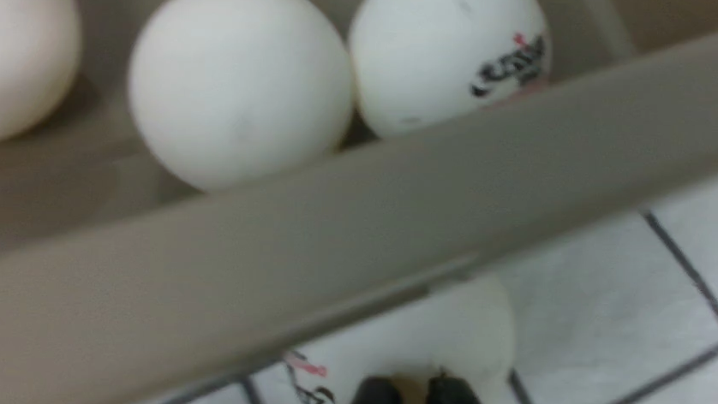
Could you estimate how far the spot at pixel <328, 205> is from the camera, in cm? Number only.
6.6

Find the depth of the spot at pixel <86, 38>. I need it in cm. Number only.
17.1

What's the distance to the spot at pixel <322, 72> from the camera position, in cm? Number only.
13.6

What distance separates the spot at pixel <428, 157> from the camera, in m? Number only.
0.069

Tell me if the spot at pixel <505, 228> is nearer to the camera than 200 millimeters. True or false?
true

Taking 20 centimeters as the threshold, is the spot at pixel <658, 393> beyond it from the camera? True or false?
false

